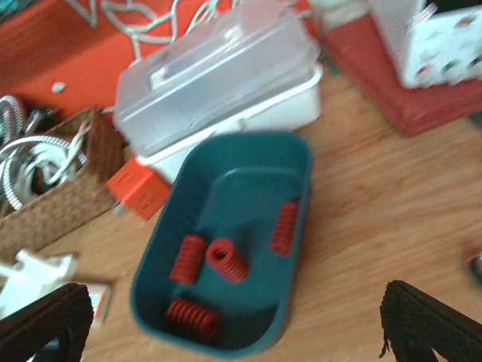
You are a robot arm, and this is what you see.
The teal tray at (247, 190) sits 16.2 in from the camera.
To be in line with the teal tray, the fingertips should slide 0.5 in right.
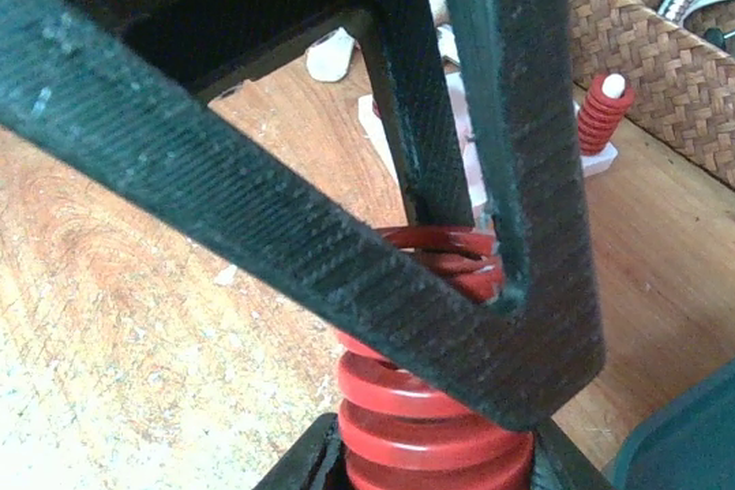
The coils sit 2.8 in from the camera.
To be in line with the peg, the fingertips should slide 4.4 in right.
